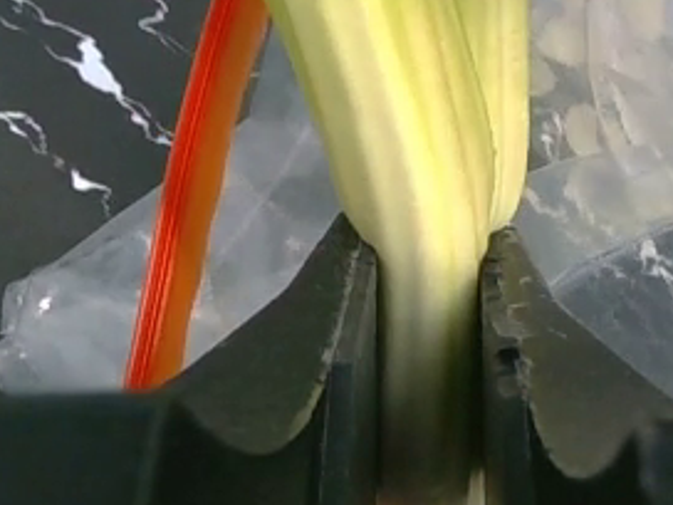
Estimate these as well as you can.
- measured depth of the spot at pixel x=367, y=290: 117 mm.
- the spot at pixel x=476, y=87 camera range: 122 mm.
- Euclidean the spot at pixel x=23, y=315–the spot at pixel x=557, y=456: 252 mm.
- farther object (the spot at pixel x=394, y=320 | the spot at pixel x=557, y=456): The spot at pixel x=394, y=320.
- range to the spot at pixel x=345, y=97: 114 mm.
- distance from the spot at pixel x=476, y=87 to the spot at pixel x=394, y=320: 31 mm.
- depth of the spot at pixel x=431, y=285: 121 mm.
